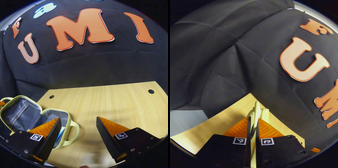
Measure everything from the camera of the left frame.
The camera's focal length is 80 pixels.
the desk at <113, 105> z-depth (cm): 40.7
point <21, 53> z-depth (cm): 46.3
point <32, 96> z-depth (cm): 72.3
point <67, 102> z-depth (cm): 52.0
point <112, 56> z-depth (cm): 40.2
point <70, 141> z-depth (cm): 24.2
